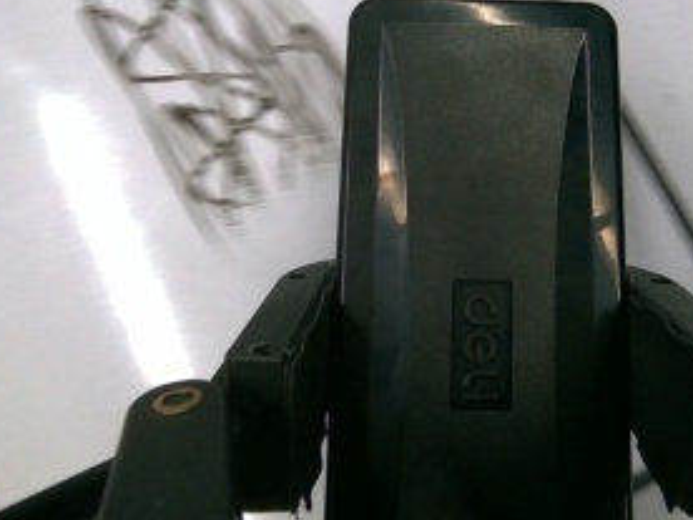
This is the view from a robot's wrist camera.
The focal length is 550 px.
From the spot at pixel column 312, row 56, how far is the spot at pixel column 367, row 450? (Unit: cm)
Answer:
9.0
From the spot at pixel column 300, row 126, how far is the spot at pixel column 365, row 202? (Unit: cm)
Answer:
5.0
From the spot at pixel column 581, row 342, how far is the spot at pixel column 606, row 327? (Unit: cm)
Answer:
0.5
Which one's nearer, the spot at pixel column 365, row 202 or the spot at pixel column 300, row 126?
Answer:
spot at pixel column 365, row 202
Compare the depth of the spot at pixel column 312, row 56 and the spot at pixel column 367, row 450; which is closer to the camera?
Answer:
spot at pixel column 367, row 450
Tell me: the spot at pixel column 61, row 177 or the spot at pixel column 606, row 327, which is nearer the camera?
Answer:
spot at pixel column 606, row 327
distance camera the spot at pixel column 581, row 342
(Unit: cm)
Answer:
7.5
